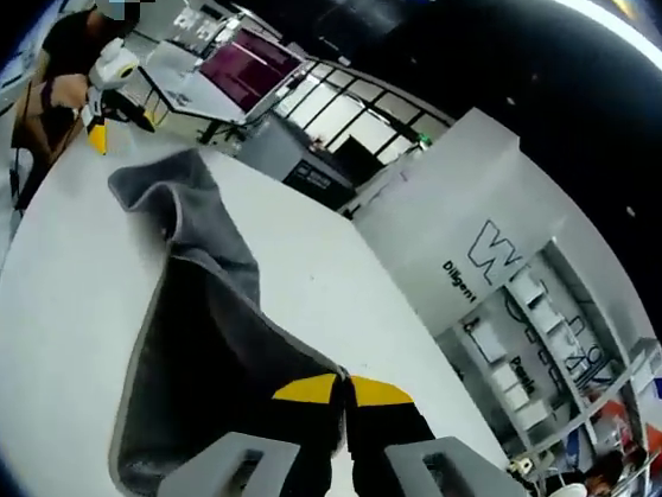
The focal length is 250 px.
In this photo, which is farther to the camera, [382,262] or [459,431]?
[382,262]

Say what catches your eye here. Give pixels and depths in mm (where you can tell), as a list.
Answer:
- table (49, 322)
- towel (198, 345): 242 mm

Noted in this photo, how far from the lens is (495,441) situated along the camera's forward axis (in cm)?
61.7

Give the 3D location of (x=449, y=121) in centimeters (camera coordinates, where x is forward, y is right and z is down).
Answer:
(320.7, 179.4, -198.3)

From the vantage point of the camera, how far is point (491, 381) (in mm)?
1579

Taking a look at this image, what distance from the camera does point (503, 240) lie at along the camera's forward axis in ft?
7.203

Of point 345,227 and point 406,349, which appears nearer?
point 406,349

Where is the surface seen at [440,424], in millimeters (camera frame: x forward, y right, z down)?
(481, 280, 446)

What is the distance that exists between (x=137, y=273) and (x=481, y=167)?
117.43 inches

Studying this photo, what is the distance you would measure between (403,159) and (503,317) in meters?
1.993

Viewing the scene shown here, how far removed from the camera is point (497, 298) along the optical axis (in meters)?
2.107

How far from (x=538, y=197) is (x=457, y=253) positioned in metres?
1.179

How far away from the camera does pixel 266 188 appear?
778mm

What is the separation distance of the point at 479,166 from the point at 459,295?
145.6cm

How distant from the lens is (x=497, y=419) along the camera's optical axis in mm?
1654

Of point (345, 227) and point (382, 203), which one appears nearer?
point (345, 227)

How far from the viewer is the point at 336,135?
4483 mm

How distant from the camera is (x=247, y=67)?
0.583 metres
